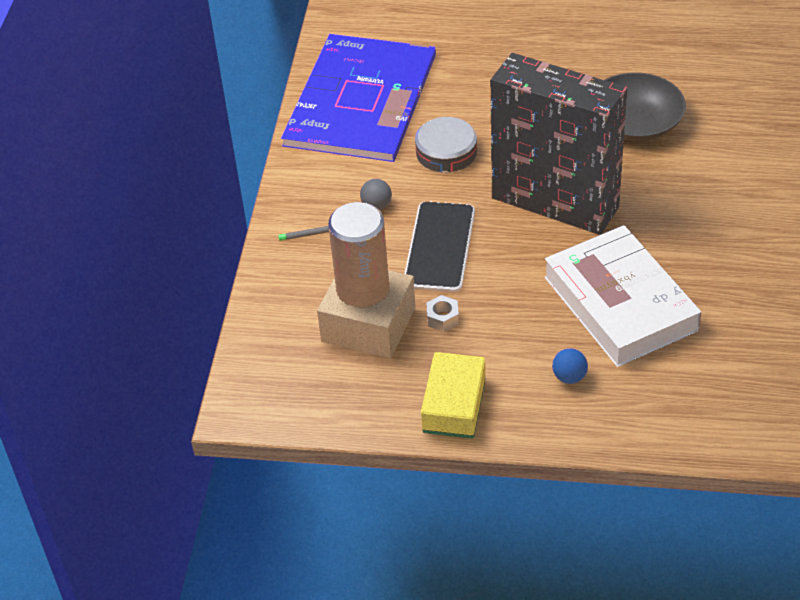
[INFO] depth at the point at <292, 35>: 3.79 m
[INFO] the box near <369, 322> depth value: 1.93 m
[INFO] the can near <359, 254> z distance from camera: 1.87 m
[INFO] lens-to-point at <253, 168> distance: 3.48 m
